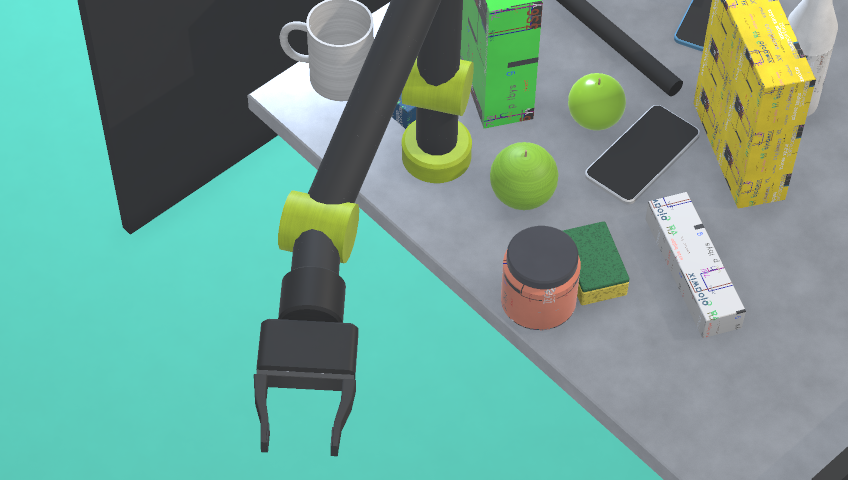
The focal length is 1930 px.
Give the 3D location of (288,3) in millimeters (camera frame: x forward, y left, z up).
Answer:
(2971, 209, 365)

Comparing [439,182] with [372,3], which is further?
[372,3]

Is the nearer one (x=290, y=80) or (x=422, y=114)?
(x=422, y=114)

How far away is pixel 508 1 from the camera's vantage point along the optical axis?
2.213 metres

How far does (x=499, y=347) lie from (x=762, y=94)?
2.968ft

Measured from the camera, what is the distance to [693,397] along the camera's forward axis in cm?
214.4

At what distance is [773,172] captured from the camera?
7.406ft

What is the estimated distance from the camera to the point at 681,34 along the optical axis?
2456mm

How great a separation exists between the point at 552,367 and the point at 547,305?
0.074 meters

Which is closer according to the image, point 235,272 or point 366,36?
point 366,36

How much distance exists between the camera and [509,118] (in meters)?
2.368

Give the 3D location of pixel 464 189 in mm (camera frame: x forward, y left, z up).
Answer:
(2316, -49, 61)

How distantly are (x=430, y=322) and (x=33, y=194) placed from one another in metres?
0.686

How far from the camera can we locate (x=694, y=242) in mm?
2225

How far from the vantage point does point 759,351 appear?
2.180 meters

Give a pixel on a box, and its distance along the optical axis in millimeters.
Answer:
[695,265], 2206 millimeters

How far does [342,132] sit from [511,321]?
335 millimetres

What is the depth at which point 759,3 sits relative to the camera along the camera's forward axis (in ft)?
7.218
